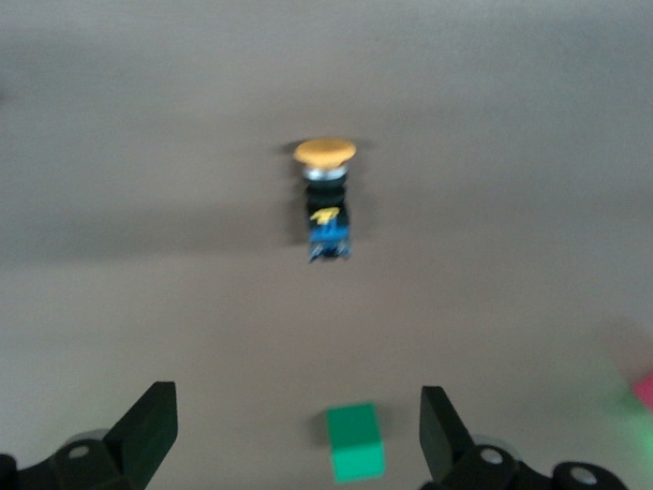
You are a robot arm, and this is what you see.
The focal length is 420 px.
What is the distance between the camera and the point at (10, 384)? Use mm. Answer in a sentence.
The point at (10, 384) appears at a camera distance of 365 millimetres.
Is the point at (114, 389) or the point at (234, 218) the nearer one? Answer in a sentence.
Of the point at (114, 389) and the point at (234, 218), the one in front from the camera's view is the point at (234, 218).
Which of the point at (327, 238) or the point at (255, 485) is the shorter distance from the camera? Answer in a sentence.
When the point at (327, 238) and the point at (255, 485) are compared by distance to the camera, the closer is the point at (327, 238).
Guess how far the point at (609, 107) is from the lens. Use mm. Answer in a sentence.
The z-distance from the camera to the point at (609, 107) is 296 millimetres.
How far into the scene is the point at (547, 31), counting from the camera? Use mm. Answer in a sentence.
The point at (547, 31) sits 267 millimetres from the camera.
Compute the norm of the vector from the point at (114, 389) to the point at (234, 218). Use mm. Answer in a sentence.
The vector from the point at (114, 389) to the point at (234, 218) has a length of 214 millimetres.
dist the point at (327, 238) to the point at (255, 485)? Use mm. Answer in a sentence.
The distance from the point at (327, 238) to the point at (255, 485) is 353 millimetres.
